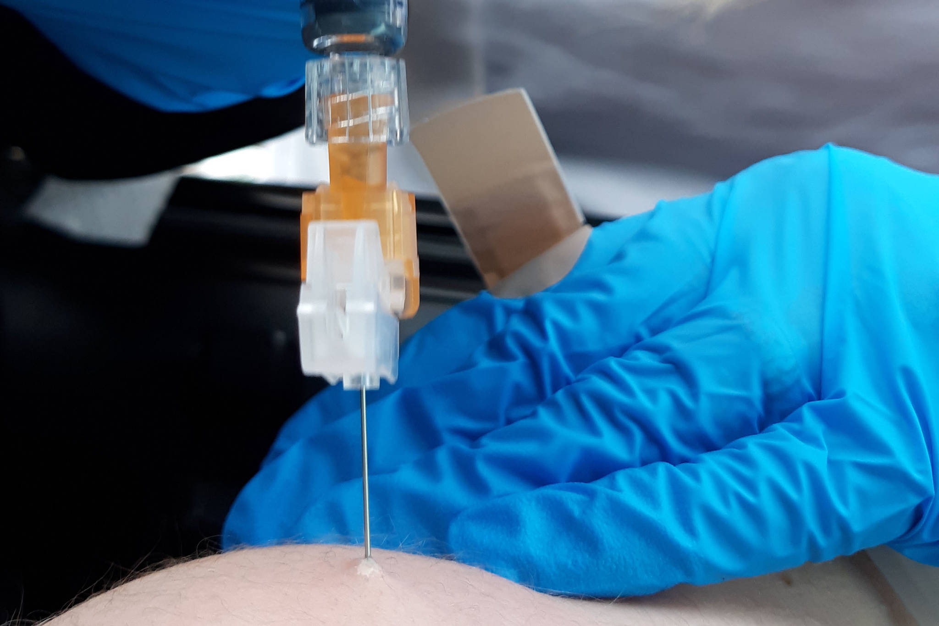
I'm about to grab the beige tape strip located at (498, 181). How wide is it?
15 mm

